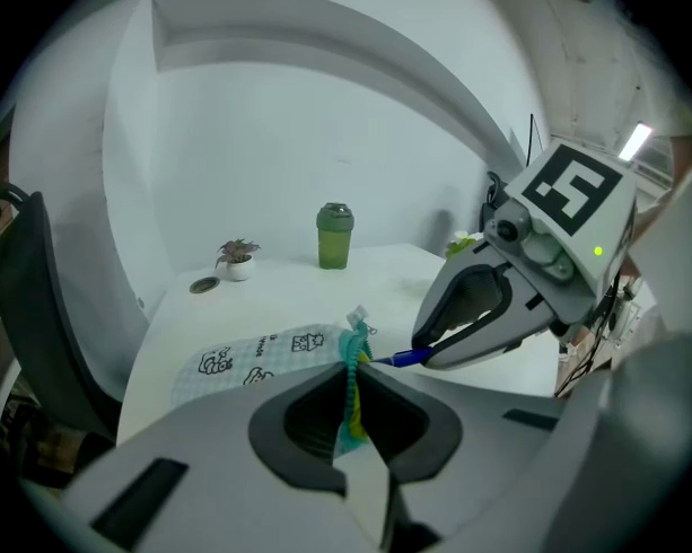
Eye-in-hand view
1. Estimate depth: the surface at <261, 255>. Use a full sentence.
In this image, the depth of the surface at <261, 255> is roughly 51.7cm.
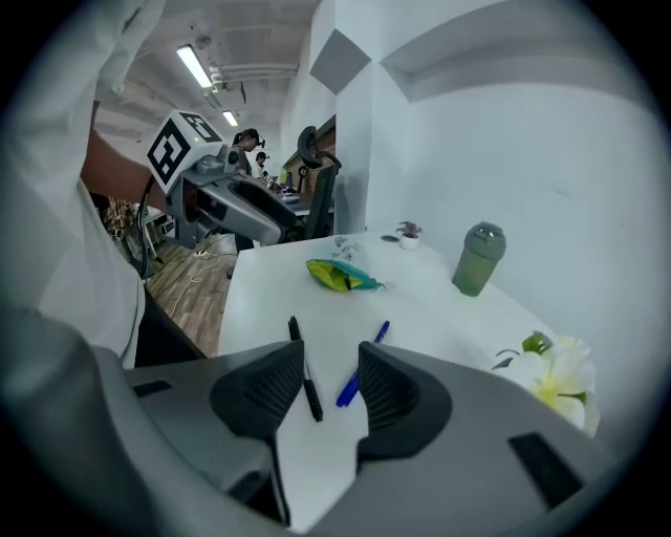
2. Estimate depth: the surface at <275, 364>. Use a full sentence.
In this image, the depth of the surface at <275, 364> is roughly 8.2cm.
